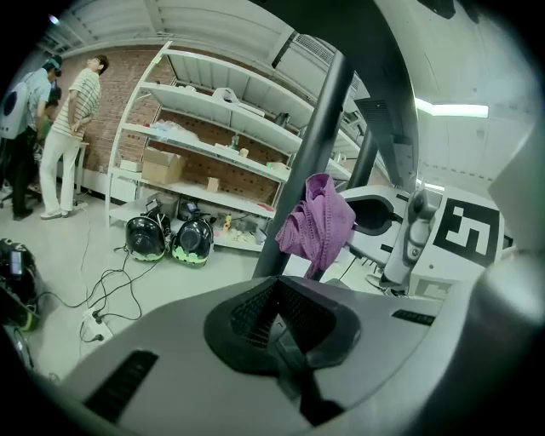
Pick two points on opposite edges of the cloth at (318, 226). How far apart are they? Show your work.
True size ≈ 6.4 cm
Opposite edges: (291, 212), (347, 242)
Apparent size = sqrt((347 - 291)^2 + (242 - 212)^2) = 64 px
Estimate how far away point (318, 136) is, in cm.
16.5
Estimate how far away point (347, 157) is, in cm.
201.6
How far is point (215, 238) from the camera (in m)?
1.263
